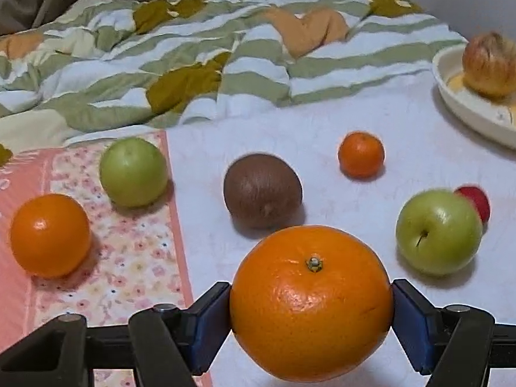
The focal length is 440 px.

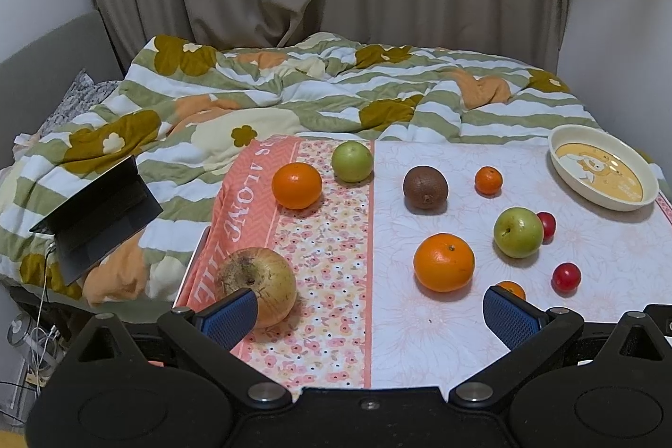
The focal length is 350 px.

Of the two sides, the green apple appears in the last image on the right.
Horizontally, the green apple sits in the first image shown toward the right.
